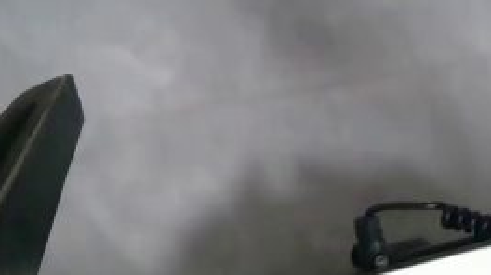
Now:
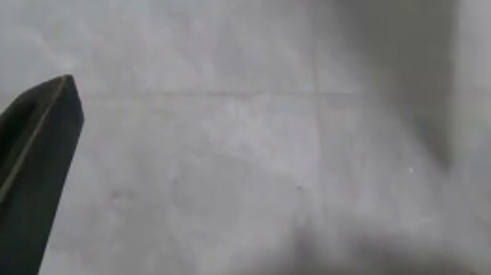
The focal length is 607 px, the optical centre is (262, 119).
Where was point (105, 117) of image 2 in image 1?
[206, 124]
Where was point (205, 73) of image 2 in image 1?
[296, 63]
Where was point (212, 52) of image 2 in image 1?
[300, 41]
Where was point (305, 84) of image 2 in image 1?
[396, 58]
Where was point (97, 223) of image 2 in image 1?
[220, 232]
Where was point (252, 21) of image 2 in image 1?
[333, 2]
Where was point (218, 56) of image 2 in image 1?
[306, 44]
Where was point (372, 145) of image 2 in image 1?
[471, 110]
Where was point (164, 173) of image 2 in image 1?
[275, 171]
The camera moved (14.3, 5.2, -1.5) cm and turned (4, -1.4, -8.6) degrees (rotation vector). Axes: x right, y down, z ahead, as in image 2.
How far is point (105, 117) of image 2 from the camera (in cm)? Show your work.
In image 1: (206, 124)
Lens distortion: small
With the camera's turn undone = (206, 124) rotated by (-4, 1.4, 8.6) degrees = (217, 159)
Disparity in x = 217 - 105 = 112 px
Pixels from centre = 217 - 262 = -45 px
Depth = (focal length · move right - pixels from centre · move ahead) / disparity = (607 · 14.3 - (-45) · (-1.5)) / 112 = (8680.1 - 67.5) / 112 = 8612.6 / 112 = 76.9 cm
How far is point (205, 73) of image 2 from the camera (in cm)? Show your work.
In image 1: (296, 63)
Lens distortion: small
With the camera's turn undone = (296, 63) rotated by (-4, 1.4, 8.6) degrees = (316, 112)
Disparity in x = 316 - 205 = 111 px
Pixels from centre = 316 - 262 = 54 px
Depth = (focal length · move right - pixels from centre · move ahead) / disparity = (607 · 14.3 - 54 · (-1.5)) / 111 = (8680.1 - (-81)) / 111 = 8761.1 / 111 = 78.9 cm
